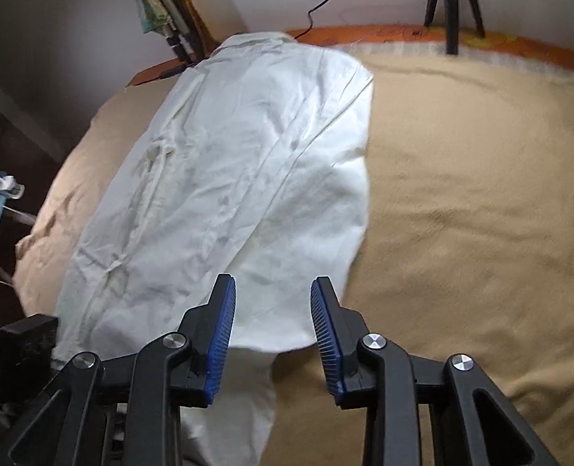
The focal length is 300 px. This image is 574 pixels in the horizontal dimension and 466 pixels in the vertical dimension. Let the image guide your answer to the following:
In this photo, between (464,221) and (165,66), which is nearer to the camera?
(464,221)

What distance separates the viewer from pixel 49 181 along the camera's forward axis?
1.352m

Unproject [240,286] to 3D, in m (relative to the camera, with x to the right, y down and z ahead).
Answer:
(-0.041, 0.048, 0.262)

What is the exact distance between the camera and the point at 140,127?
47.1cm

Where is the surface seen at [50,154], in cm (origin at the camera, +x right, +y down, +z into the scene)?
(-142.6, -44.5, 135.5)

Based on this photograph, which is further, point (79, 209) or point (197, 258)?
point (79, 209)

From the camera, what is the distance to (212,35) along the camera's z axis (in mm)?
471

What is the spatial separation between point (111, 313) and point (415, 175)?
0.347m

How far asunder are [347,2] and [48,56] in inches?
39.07

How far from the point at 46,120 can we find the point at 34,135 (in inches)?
7.37

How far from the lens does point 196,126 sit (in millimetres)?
387

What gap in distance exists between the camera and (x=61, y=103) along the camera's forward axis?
3.094ft

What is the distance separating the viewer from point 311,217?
26.4 cm

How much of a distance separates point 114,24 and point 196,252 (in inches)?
25.58

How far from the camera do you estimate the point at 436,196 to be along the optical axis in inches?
9.39

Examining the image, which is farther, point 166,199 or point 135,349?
point 166,199

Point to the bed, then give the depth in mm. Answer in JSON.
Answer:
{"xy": [487, 213], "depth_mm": 215}

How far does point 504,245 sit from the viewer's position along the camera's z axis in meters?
0.199

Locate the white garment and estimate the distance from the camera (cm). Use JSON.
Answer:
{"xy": [238, 193], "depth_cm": 30.4}
